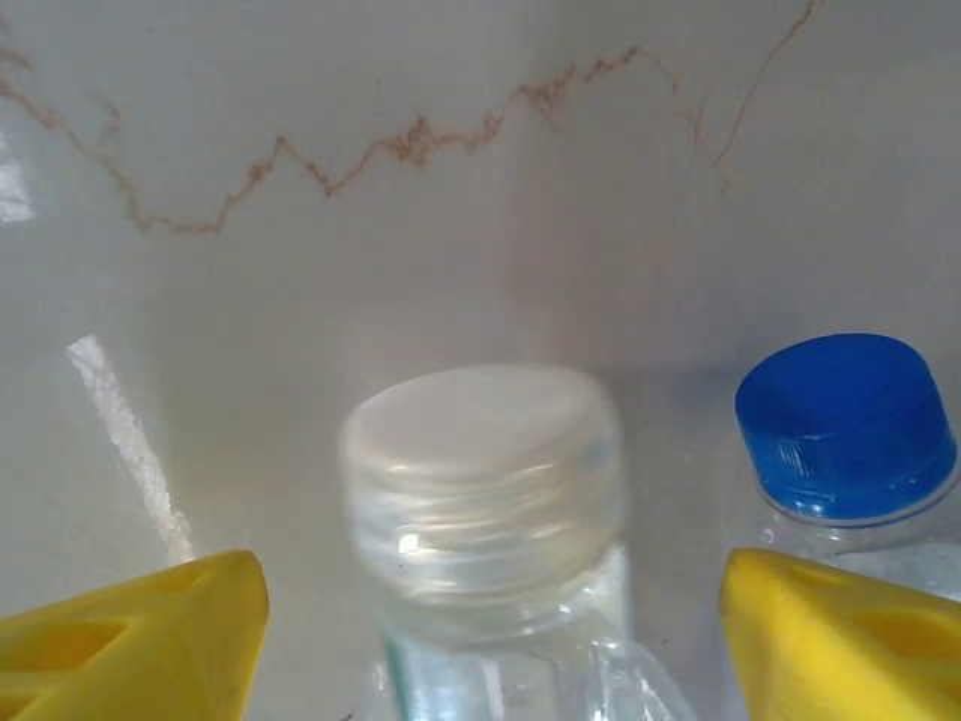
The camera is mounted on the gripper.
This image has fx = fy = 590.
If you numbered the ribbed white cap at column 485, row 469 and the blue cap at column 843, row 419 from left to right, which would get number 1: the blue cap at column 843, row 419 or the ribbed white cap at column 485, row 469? the ribbed white cap
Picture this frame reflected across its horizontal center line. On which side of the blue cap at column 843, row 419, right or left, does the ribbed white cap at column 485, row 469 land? left
